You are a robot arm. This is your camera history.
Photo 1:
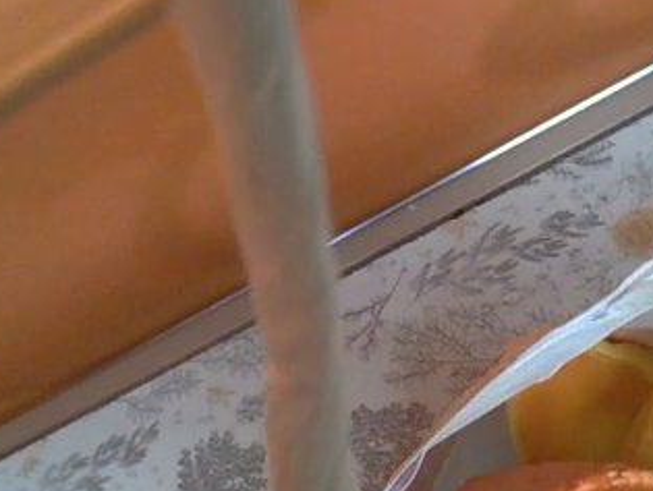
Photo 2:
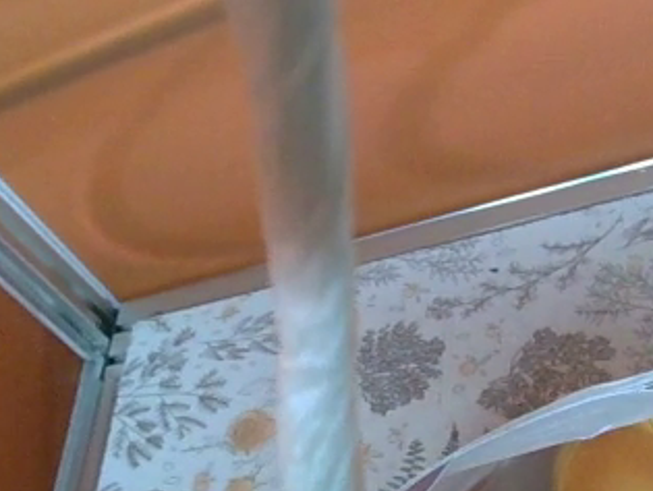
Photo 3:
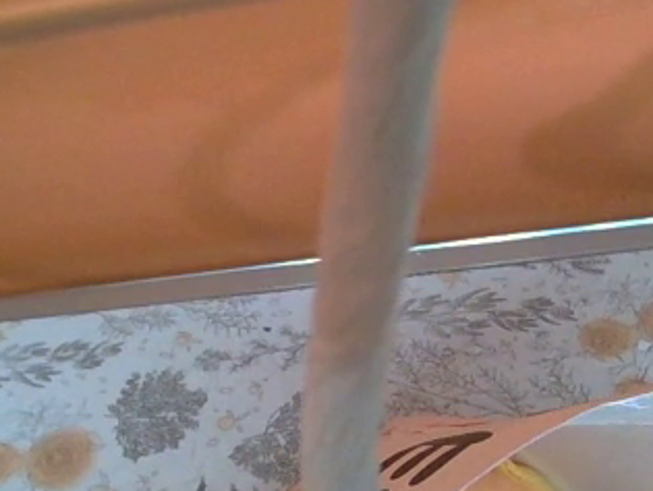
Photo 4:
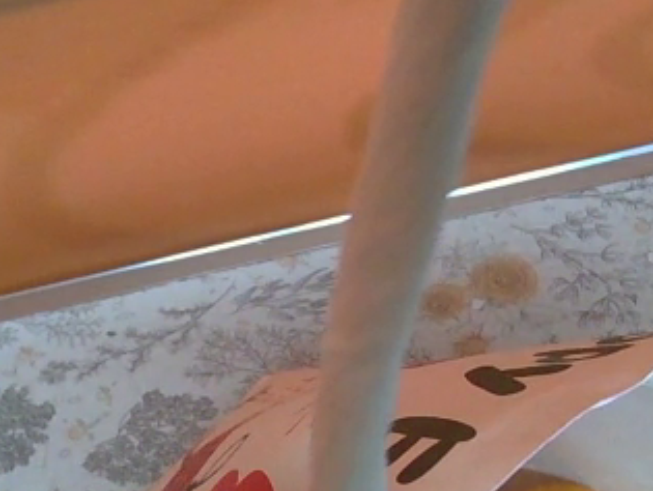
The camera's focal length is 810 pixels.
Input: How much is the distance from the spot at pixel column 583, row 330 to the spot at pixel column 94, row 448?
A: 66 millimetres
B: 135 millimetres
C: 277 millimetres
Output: C: 277 millimetres
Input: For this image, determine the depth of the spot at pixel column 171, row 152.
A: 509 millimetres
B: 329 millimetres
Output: A: 509 millimetres
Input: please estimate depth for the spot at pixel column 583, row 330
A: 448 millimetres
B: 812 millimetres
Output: A: 448 millimetres
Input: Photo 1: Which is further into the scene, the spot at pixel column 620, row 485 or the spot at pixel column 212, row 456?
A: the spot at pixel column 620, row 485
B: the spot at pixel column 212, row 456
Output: B: the spot at pixel column 212, row 456
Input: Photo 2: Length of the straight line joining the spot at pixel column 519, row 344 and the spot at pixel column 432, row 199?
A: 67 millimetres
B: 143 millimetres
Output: B: 143 millimetres
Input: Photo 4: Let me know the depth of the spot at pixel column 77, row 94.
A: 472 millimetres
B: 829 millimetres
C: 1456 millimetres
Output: A: 472 millimetres
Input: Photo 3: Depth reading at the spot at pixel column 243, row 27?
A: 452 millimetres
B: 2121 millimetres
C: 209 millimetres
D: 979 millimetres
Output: A: 452 millimetres
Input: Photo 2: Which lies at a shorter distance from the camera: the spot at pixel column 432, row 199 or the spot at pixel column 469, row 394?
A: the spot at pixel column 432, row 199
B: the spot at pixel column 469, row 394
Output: B: the spot at pixel column 469, row 394
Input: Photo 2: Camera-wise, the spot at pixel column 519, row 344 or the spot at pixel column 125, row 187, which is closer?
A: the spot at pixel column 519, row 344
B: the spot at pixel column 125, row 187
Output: A: the spot at pixel column 519, row 344
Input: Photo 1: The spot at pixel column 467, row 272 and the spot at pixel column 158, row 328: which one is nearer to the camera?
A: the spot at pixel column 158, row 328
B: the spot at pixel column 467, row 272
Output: B: the spot at pixel column 467, row 272
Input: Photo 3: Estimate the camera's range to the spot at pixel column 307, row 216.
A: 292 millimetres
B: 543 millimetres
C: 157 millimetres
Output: B: 543 millimetres
